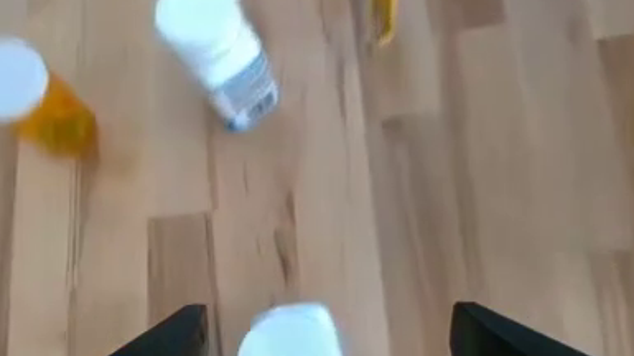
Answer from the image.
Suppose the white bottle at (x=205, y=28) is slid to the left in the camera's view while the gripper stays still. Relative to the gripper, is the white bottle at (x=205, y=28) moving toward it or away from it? away from it
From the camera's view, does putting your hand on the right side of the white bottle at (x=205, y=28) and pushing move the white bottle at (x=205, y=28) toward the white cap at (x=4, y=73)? yes
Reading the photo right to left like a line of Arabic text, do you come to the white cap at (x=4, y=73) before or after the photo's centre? after
